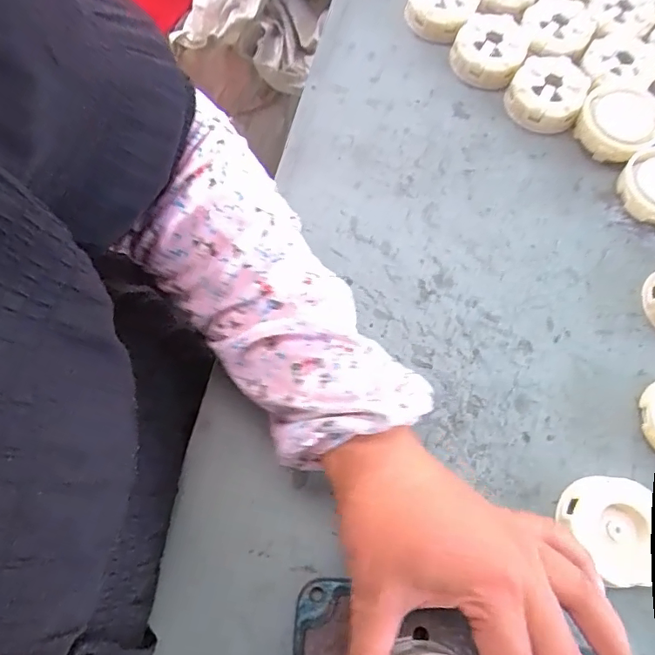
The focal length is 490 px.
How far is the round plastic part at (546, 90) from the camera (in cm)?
41.8
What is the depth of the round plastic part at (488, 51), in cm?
43.3
